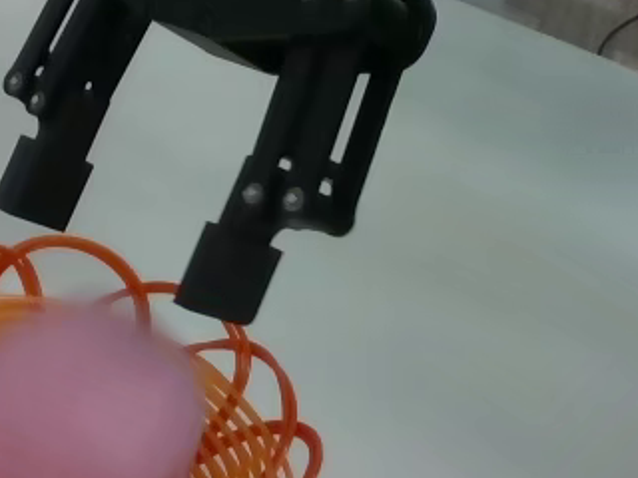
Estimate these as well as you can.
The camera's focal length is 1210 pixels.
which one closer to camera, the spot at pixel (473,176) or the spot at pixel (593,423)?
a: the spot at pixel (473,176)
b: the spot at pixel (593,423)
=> b
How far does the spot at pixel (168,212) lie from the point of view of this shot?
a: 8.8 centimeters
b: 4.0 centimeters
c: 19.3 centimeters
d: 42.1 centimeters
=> d
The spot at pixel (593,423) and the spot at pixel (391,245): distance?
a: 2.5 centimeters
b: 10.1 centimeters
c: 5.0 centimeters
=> b
